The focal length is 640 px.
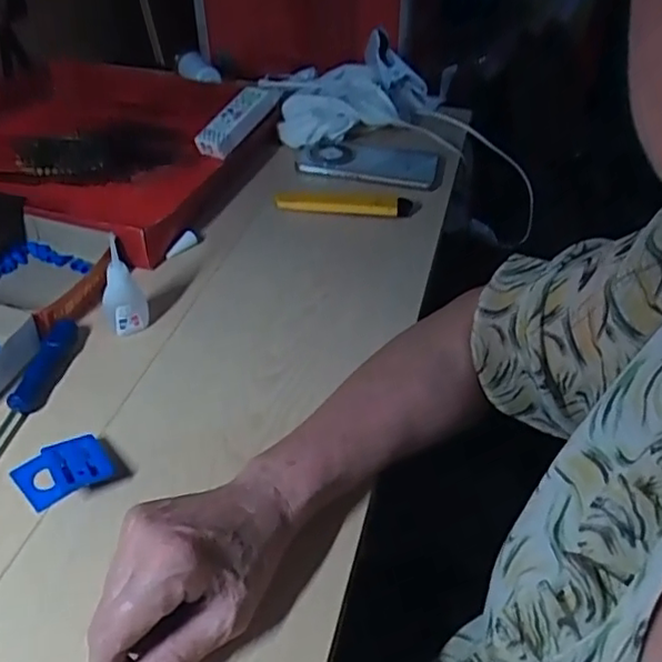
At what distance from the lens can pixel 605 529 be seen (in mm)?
266

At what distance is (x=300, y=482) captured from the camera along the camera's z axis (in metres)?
0.389

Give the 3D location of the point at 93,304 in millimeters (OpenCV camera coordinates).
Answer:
(-207, -23, 560)

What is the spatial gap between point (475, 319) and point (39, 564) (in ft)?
1.081

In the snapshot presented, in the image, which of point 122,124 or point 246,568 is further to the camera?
point 122,124

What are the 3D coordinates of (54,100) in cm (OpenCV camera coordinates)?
(-37.0, -30.9, 86.2)

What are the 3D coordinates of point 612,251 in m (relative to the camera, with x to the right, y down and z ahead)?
(0.167, -0.047, 0.381)

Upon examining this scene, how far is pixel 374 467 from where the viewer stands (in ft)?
1.403

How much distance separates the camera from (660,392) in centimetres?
30.4

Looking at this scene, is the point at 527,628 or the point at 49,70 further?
the point at 49,70

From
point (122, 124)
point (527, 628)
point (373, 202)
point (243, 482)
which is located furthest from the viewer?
point (122, 124)

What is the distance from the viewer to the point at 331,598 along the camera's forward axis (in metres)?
0.381

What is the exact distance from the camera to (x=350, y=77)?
3.100 ft

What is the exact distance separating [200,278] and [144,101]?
425 millimetres

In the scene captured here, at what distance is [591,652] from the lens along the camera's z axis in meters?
0.257

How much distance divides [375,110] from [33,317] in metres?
0.586

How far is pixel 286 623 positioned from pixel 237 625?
0.037m

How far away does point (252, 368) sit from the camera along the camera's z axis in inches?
20.57

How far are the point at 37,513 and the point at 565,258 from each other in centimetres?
38.2

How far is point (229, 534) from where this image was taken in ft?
1.125

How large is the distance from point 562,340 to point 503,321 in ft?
0.163

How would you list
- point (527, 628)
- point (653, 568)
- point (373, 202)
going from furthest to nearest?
point (373, 202)
point (527, 628)
point (653, 568)

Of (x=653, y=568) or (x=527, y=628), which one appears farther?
(x=527, y=628)
